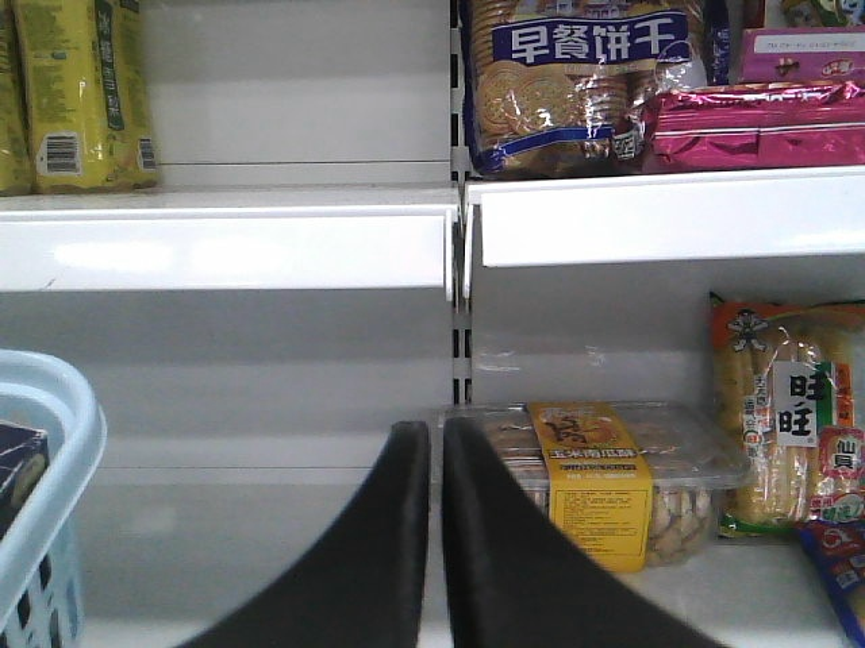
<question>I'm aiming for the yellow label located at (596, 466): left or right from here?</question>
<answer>Right.</answer>
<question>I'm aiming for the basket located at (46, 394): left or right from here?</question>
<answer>Left.</answer>
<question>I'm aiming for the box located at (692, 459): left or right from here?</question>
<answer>Right.</answer>
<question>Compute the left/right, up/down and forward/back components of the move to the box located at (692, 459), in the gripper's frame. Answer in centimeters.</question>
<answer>19.6 cm right, 21.7 cm down and 31.8 cm forward.</answer>
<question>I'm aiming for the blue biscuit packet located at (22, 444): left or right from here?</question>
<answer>Left.</answer>
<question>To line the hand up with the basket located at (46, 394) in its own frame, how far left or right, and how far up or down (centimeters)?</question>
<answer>16.0 cm left and 6.9 cm down.</answer>
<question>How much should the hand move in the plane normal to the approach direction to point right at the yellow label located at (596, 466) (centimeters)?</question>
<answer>12.2 cm right and 21.2 cm down.</answer>
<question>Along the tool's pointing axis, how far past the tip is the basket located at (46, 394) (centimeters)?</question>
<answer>Approx. 15.3 cm.</answer>
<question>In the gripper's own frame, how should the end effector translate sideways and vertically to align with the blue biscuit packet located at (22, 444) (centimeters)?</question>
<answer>14.7 cm left and 6.6 cm down.</answer>
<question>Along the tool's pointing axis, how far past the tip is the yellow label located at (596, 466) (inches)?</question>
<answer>Approx. 11.9 in.</answer>
